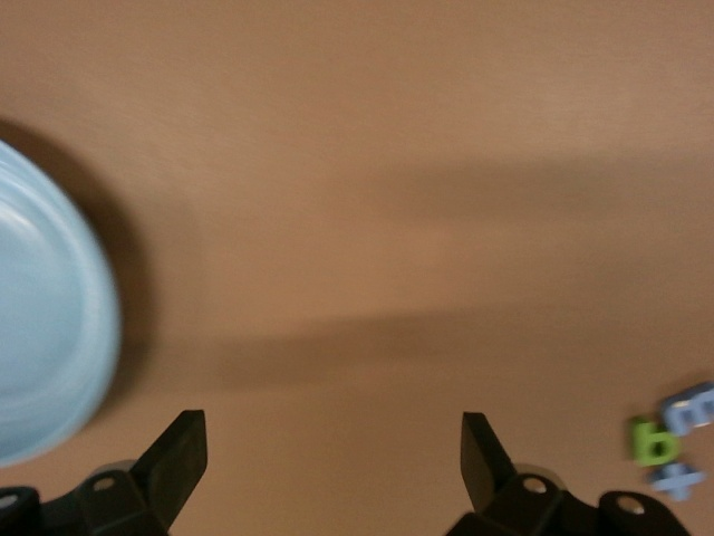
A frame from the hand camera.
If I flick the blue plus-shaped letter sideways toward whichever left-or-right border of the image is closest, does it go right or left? Right
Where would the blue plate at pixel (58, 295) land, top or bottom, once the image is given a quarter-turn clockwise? Top
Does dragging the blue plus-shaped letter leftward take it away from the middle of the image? No
